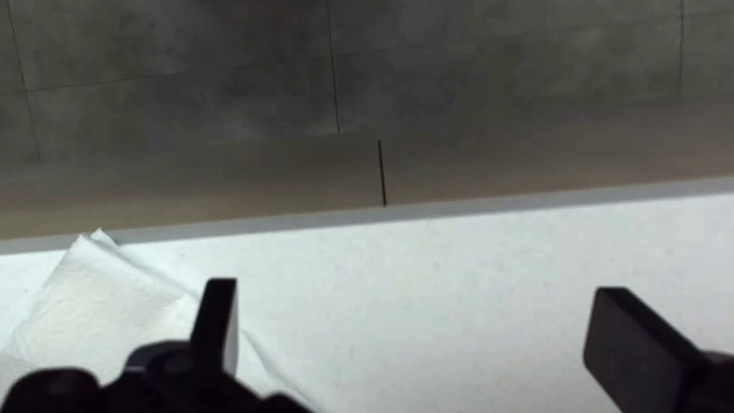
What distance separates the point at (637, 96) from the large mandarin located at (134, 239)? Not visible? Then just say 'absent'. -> absent
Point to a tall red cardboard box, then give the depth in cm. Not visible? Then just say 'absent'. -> absent
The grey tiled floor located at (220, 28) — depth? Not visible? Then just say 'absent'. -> 120.4 cm
